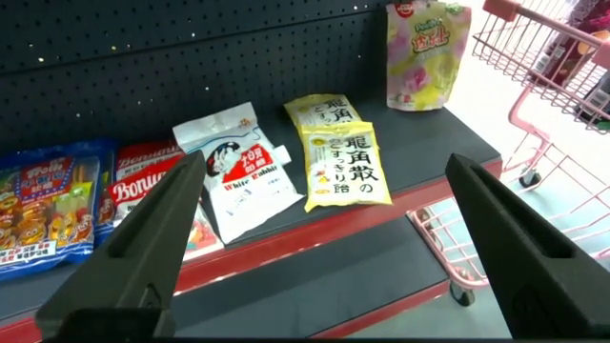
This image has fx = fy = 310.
Guess how far point (74, 33) is from the lens. Answer in millimeters. No need to be exact.
Answer: 439
Roughly how far is point (519, 207) from point (534, 51) in the actual scene? Answer in millimeters. No need to be exact.
Answer: 585
Tell me how far into the scene point (354, 145) sits, measured from the camera. Answer in millimeters. No need to be exact.
Answer: 531
What's the camera depth reading for point (534, 51)? Answer in millimeters. No need to be exact.
Answer: 526
Do you think point (519, 207) or point (369, 226) is closer to the camera?
Answer: point (519, 207)
what is distance of point (404, 146) to the camera
Answer in millimeters. No need to be exact.
Answer: 565
